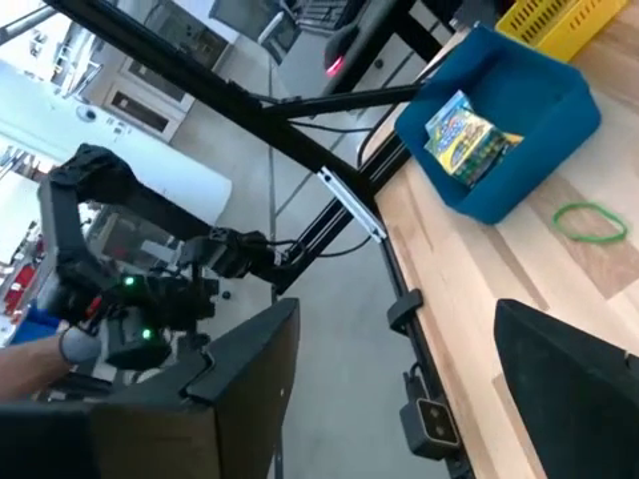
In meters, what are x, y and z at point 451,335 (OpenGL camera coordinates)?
(0.148, -0.108, -0.470)

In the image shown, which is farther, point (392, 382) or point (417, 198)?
point (392, 382)

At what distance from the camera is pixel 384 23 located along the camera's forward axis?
0.94m

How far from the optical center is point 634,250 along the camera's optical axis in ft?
1.13

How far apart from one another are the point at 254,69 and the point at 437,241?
4.62 meters

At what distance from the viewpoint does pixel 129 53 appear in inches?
22.40

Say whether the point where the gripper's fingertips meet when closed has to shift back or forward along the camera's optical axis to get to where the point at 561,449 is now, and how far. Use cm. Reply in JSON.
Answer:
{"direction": "back", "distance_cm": 3.4}

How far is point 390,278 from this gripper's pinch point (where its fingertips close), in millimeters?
508

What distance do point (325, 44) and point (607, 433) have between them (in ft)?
3.98

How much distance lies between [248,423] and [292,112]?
23.90 inches

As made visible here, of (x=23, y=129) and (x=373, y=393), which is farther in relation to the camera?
(x=23, y=129)

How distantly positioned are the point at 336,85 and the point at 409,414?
2.532ft

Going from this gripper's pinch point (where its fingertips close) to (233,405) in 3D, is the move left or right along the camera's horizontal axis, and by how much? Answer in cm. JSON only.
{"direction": "left", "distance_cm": 3.3}

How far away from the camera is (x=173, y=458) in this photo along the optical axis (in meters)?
0.05

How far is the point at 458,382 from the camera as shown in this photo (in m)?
0.44

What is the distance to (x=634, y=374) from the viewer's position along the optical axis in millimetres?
61

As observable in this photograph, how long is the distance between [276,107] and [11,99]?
3873 millimetres

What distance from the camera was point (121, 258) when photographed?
3.48m

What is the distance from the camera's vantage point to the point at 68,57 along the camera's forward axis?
171.08 inches

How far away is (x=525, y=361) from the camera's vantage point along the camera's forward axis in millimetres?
85

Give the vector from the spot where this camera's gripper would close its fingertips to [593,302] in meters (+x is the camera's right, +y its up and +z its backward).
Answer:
(0.220, -0.036, -0.249)

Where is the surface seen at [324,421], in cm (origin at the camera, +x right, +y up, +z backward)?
(2.5, -83.8, -198.5)

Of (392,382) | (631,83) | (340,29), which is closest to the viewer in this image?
(631,83)

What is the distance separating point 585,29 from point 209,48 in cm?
473.8

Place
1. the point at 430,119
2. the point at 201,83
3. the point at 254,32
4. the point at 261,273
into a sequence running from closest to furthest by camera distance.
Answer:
1. the point at 201,83
2. the point at 430,119
3. the point at 261,273
4. the point at 254,32

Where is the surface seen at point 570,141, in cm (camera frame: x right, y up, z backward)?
(26.3, 10.3, -43.0)

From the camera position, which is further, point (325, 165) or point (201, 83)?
point (325, 165)
